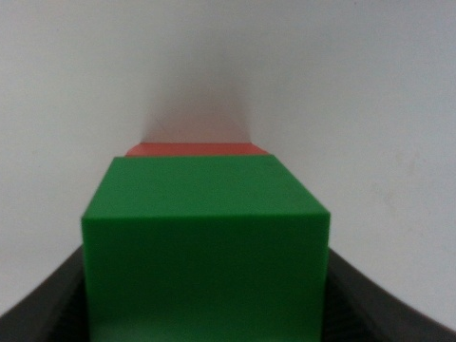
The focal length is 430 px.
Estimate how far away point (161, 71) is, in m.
0.18
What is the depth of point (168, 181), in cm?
11.7
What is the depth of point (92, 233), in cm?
9.1
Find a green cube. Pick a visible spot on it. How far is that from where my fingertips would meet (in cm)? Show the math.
Where the fingertips would meet: pixel (204, 289), depth ≈ 11.9 cm
Green cube: pixel (203, 248), depth ≈ 9.3 cm
Ahead = object depth - fingertip depth = 9.3 - 11.9 = -2.6 cm
Right of the fingertips ≈ -0.2 cm
Down from the fingertips ≈ -1.6 cm
Total distance = sqrt(ahead^2 + right^2 + down^2) = sqrt((-2.6)^2 + (-0.2)^2 + (-1.6)^2) = 3.1 cm
